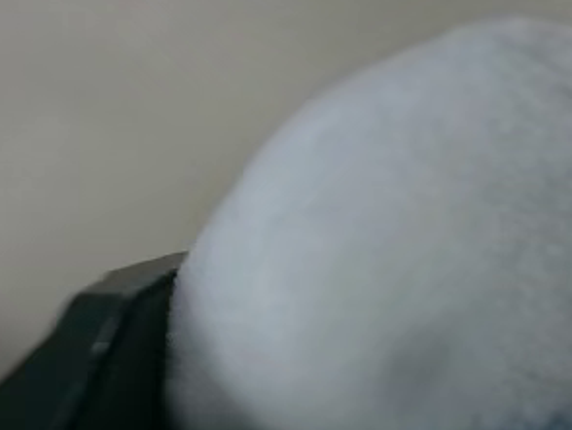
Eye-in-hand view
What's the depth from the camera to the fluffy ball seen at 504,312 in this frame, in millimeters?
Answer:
68 millimeters
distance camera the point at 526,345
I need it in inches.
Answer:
2.6 inches
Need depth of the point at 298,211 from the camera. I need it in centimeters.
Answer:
7.9 centimeters
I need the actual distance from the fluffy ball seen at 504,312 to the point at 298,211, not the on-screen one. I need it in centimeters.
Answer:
2.3 centimeters
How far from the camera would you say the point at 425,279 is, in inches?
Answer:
2.8 inches
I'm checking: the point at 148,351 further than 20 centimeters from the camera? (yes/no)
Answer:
no
